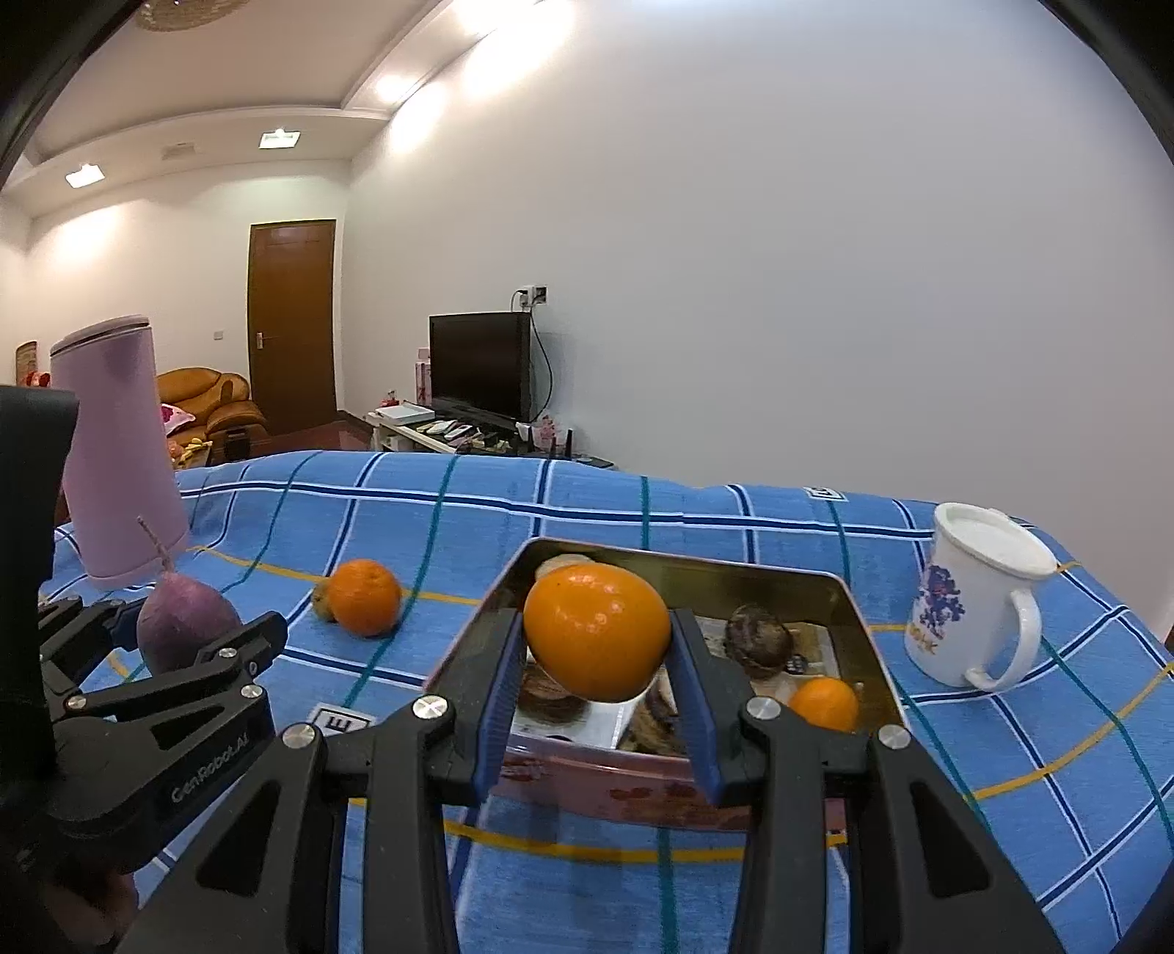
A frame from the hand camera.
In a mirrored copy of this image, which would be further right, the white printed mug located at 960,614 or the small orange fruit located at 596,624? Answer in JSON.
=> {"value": "the small orange fruit"}
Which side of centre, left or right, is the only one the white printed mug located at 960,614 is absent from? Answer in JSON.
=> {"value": "left"}
